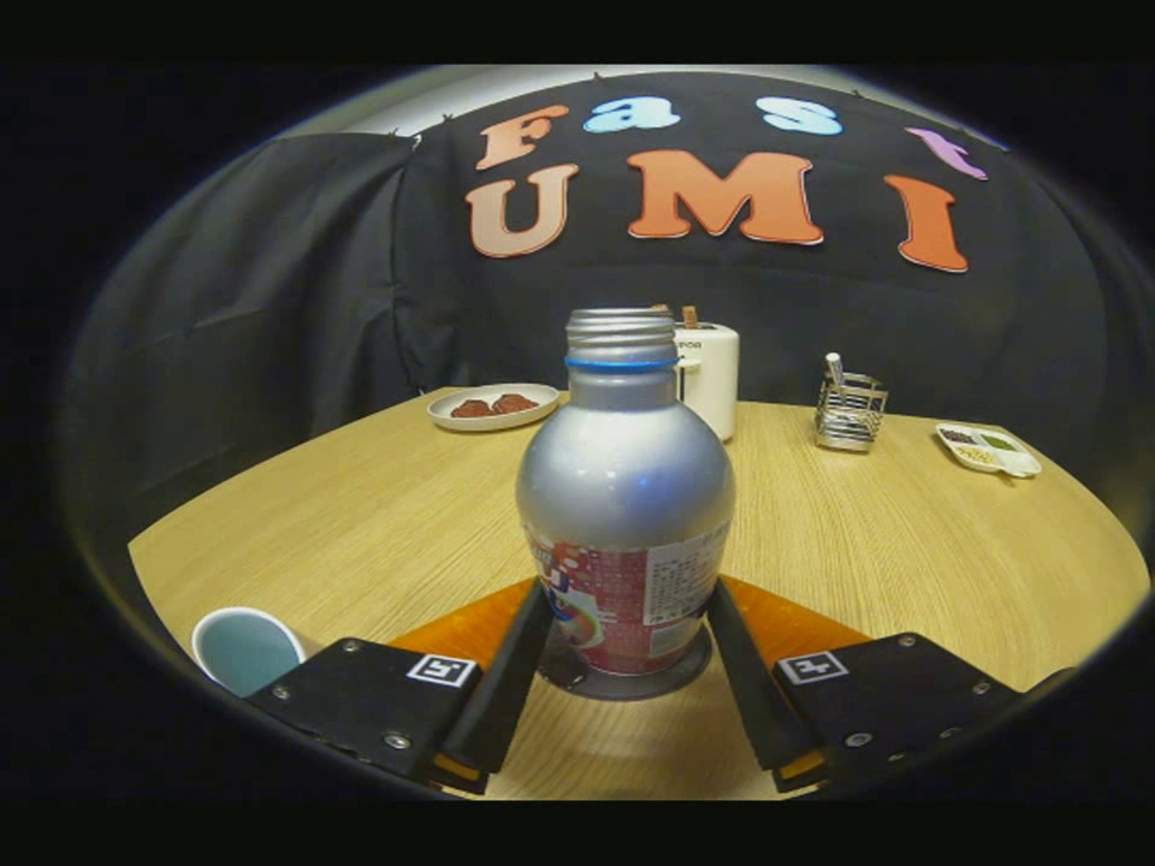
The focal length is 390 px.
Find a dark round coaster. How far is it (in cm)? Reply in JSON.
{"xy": [567, 671], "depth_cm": 15.4}
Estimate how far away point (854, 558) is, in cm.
22.6
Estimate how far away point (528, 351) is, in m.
0.791
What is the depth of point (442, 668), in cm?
7.0
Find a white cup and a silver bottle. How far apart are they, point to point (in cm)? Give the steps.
White cup: at (706, 344), depth ~ 40.8 cm
Silver bottle: at (626, 479), depth ~ 9.7 cm
Difference across the image ~ 16.2 cm
Depth difference = 40.8 - 9.7 = 31.1 cm
Distance = sqrt(difference across the image**2 + depth difference**2) = sqrt(16.2**2 + 31.1**2) = 35.1 cm
